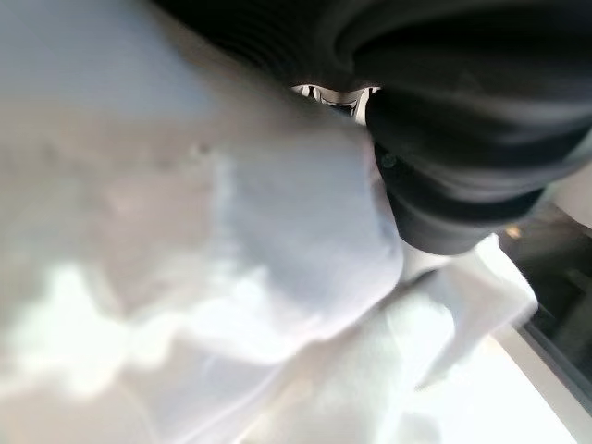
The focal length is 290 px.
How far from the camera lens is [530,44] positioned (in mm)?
33

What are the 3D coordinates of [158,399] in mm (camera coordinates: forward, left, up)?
(66, 34, -38)

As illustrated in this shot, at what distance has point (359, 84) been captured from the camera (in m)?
0.075

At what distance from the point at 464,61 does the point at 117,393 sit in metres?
0.087

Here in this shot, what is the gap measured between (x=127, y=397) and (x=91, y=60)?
68 mm

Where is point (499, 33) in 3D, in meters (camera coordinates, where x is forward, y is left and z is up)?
(0.034, -0.023, 0.024)

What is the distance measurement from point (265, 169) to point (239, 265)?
0.022 metres

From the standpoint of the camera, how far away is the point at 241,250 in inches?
2.52

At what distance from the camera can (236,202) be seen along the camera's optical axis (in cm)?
6.3

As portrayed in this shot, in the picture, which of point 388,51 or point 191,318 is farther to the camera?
point 191,318

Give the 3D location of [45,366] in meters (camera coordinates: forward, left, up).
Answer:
(0.055, 0.051, -0.026)

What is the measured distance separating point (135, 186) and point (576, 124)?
7.2 centimetres

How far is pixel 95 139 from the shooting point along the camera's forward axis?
53 mm

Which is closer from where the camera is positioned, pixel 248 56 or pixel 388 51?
pixel 388 51

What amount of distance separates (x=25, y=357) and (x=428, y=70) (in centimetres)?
8.5

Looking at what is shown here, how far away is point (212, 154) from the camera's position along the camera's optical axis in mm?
59

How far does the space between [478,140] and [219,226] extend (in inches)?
1.96

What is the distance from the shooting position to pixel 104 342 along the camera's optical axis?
6.0 cm

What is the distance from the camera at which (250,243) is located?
6.4 centimetres

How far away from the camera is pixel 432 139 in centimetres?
4.9
